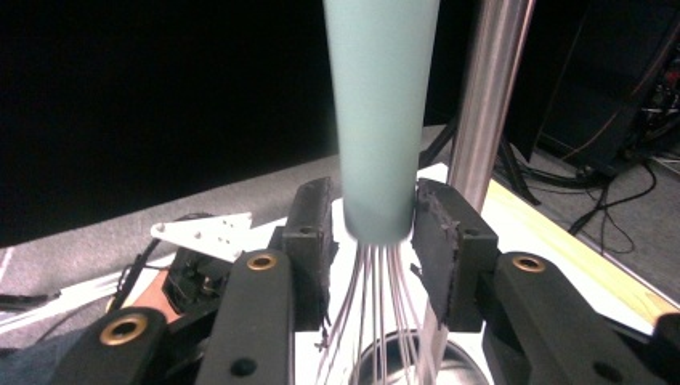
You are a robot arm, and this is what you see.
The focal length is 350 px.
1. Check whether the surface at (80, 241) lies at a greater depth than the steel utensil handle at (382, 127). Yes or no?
Yes
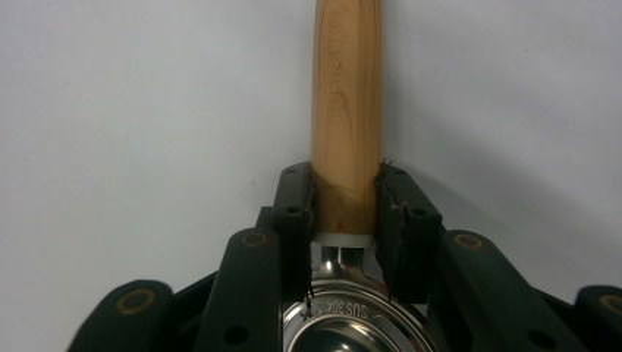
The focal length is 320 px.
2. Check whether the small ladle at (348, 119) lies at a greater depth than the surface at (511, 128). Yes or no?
No
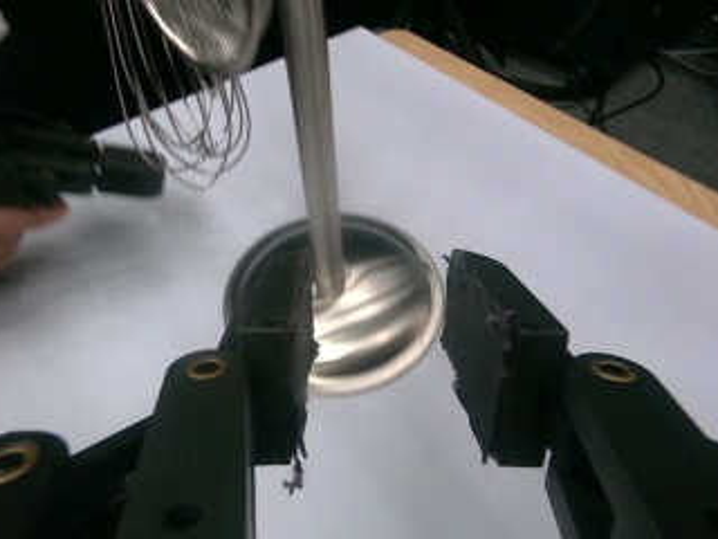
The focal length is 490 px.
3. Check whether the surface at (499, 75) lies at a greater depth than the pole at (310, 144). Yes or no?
Yes
